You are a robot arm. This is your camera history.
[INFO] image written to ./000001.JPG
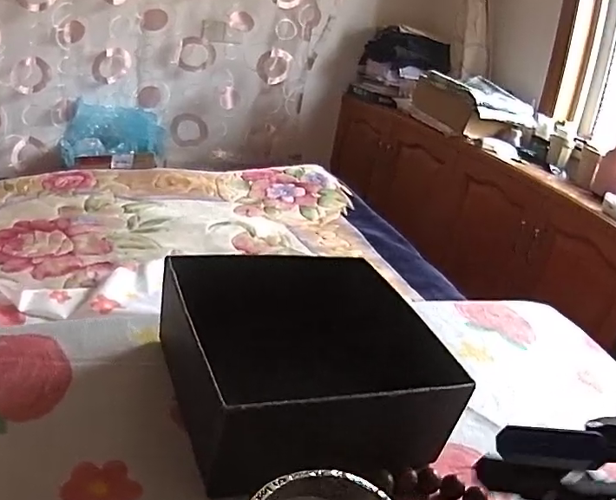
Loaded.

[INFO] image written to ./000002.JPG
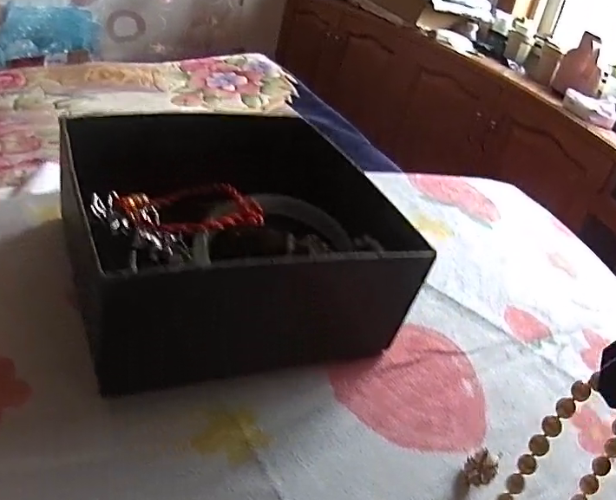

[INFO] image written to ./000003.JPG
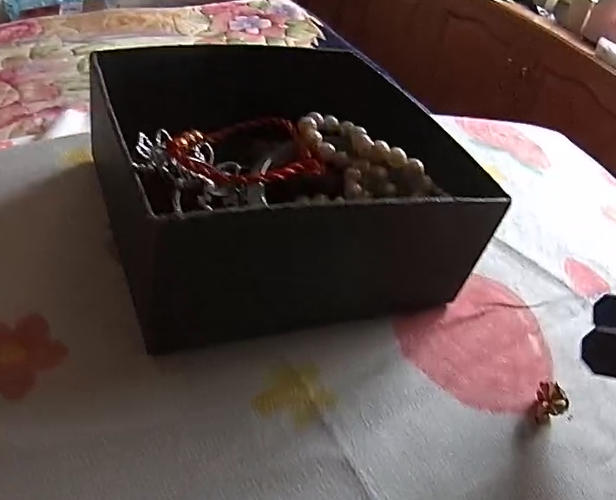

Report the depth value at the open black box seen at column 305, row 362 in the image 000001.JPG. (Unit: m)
0.32

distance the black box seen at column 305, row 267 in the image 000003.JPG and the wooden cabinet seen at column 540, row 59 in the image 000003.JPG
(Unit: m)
1.43

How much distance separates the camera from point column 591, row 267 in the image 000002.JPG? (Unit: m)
0.40

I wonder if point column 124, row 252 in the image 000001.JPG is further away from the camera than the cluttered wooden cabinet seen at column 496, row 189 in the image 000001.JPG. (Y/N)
N

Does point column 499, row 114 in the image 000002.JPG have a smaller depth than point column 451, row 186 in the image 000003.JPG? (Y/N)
N

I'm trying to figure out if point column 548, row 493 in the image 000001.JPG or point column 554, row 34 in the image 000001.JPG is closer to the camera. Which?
point column 548, row 493 in the image 000001.JPG

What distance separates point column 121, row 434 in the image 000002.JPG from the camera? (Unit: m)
0.16

